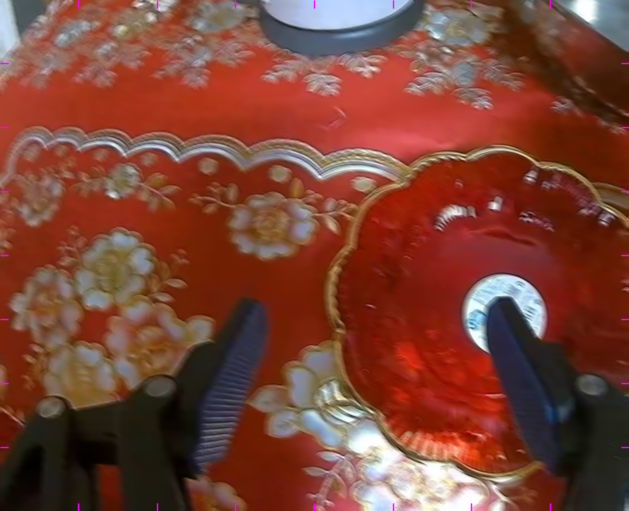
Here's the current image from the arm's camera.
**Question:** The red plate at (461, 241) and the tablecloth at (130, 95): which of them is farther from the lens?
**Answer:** the tablecloth

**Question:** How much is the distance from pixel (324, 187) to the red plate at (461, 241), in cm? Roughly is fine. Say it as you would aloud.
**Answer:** eight centimetres

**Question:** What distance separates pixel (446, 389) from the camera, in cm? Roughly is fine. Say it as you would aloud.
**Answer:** eighteen centimetres

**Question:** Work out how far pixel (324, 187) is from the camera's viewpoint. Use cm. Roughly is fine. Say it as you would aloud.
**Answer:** twenty-three centimetres

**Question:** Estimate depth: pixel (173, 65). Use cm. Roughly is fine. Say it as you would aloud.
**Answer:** thirty centimetres

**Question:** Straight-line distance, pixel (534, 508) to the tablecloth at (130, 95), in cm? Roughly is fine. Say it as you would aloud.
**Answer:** thirty-nine centimetres

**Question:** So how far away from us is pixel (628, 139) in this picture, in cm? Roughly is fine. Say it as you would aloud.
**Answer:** twenty-one centimetres

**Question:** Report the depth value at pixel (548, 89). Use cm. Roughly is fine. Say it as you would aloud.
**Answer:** twenty-three centimetres

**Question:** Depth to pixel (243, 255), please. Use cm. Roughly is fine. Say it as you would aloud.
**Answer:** twenty-three centimetres

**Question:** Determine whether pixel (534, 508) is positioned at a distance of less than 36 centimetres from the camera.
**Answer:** yes

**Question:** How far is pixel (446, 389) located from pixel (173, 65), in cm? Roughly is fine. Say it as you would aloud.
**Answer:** thirty-one centimetres

